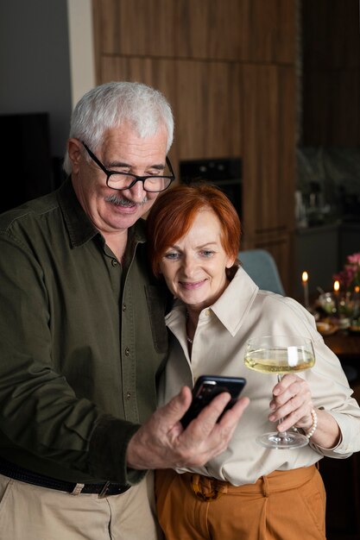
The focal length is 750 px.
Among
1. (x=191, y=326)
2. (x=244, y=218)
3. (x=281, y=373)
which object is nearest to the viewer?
(x=281, y=373)

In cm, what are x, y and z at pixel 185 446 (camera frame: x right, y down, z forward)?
(1, 29, 122)

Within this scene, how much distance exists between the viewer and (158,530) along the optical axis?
1.89 metres

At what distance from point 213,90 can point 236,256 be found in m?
3.53

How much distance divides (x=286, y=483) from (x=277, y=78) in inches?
174

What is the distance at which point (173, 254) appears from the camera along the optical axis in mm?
1831

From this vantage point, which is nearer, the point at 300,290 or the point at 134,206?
the point at 134,206

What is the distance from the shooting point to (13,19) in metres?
4.61

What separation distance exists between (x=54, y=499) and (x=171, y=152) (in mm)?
3518

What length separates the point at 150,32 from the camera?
15.6 feet

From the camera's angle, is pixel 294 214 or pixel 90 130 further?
pixel 294 214

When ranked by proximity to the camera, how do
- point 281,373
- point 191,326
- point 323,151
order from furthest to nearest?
point 323,151
point 191,326
point 281,373

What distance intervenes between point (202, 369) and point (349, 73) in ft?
15.9

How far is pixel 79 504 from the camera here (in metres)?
1.68

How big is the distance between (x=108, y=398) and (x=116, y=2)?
3.44 metres

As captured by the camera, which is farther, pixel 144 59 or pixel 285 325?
pixel 144 59

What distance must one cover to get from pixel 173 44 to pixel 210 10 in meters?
0.44

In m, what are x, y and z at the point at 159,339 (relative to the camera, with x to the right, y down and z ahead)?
(-0.05, 0.17, 1.82)

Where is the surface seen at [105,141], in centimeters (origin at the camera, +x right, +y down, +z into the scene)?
(-16, -27, 161)

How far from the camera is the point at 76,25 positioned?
433 centimetres

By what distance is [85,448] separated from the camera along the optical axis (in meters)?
1.36

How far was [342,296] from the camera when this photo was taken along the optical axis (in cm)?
336

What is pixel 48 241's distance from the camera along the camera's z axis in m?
1.61
